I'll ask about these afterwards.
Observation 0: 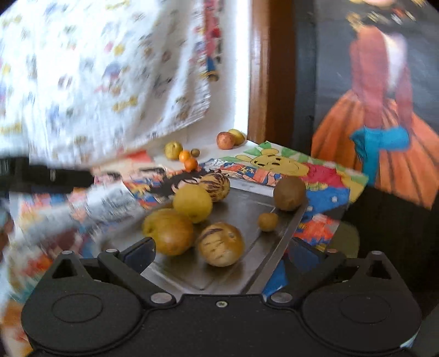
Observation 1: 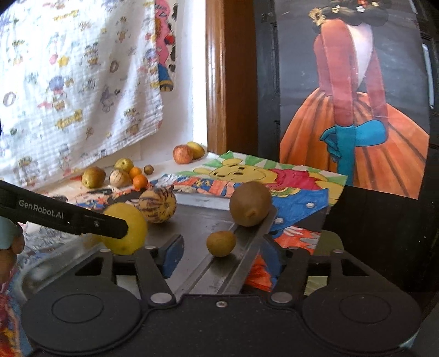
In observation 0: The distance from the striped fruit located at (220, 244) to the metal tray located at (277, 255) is 66 mm.
